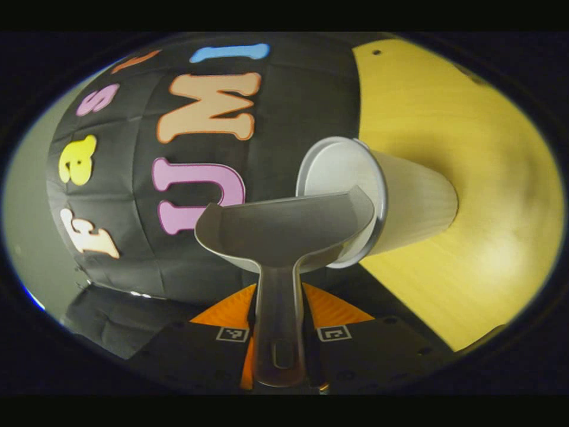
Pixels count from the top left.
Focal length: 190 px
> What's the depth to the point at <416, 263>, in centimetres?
31.6
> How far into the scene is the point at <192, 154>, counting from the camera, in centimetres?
43.3
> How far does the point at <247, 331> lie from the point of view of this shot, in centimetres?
6.5
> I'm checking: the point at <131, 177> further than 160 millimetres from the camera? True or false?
true
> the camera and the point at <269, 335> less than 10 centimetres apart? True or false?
true
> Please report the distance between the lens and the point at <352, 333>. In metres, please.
0.061
